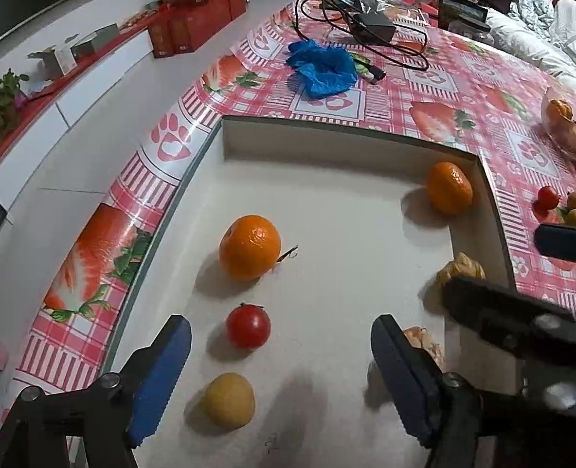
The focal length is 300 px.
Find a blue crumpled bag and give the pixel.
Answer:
(322, 66)

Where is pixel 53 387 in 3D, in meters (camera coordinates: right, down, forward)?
(-0.141, 0.091, 0.120)

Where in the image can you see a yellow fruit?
(228, 398)

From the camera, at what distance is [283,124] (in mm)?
213

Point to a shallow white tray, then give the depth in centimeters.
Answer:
(336, 139), 21.3 centimeters

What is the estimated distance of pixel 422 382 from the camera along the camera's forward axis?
0.236 feet

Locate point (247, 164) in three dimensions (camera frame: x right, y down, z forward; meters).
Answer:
(-0.032, -0.055, 0.231)

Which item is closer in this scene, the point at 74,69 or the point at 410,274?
the point at 410,274

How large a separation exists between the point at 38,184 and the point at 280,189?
1.401 m

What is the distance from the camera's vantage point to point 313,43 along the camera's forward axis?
1.093 ft

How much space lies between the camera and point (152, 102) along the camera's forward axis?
4.297 feet

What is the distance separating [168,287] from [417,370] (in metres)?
0.145

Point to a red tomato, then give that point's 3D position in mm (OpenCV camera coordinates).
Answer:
(247, 327), at (-19, 44, 136)

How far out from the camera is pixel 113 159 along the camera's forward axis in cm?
106.7

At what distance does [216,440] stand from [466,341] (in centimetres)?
15.0

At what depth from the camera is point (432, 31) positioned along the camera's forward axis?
0.468m

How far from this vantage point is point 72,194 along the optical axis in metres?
0.969

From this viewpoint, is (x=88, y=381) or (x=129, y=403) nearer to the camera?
(x=129, y=403)

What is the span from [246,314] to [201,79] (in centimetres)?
23.0

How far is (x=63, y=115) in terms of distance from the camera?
3.607 feet

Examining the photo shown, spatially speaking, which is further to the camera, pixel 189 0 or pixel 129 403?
pixel 189 0
